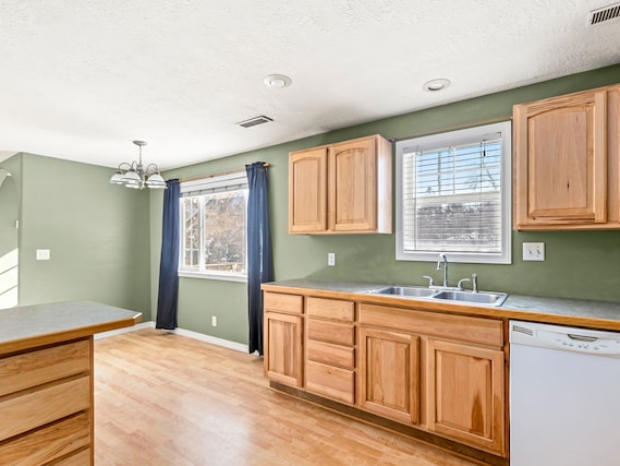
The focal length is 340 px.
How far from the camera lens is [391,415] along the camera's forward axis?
2295mm

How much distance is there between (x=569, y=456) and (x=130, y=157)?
5.13 m

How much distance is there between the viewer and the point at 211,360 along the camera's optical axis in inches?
152

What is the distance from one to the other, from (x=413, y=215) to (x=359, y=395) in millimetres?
1517

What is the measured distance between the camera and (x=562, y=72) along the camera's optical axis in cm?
218

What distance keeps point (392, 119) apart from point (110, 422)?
11.0 feet

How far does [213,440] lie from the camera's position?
7.67 feet

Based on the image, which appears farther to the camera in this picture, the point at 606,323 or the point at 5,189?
the point at 5,189

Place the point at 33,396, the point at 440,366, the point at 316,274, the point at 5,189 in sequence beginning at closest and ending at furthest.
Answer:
the point at 33,396, the point at 440,366, the point at 316,274, the point at 5,189

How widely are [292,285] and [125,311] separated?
1.39 meters

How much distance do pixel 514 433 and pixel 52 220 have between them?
208 inches

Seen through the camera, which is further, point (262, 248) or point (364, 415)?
point (262, 248)

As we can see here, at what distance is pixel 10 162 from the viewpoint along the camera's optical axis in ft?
14.9

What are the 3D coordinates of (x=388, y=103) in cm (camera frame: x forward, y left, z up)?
(272, -64, 105)

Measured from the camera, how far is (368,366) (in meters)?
2.42

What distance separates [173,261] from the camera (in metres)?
5.03

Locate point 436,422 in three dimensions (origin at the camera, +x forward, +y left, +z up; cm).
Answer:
(211, -80, -120)

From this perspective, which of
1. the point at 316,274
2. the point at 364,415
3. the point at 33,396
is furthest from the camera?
the point at 316,274

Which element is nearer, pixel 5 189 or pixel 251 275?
pixel 251 275

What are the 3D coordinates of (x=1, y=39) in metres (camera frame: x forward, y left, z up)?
(1.90, 1.66, 1.04)

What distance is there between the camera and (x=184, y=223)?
5.10 m

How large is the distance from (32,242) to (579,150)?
18.1 feet

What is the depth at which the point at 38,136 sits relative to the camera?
3622mm
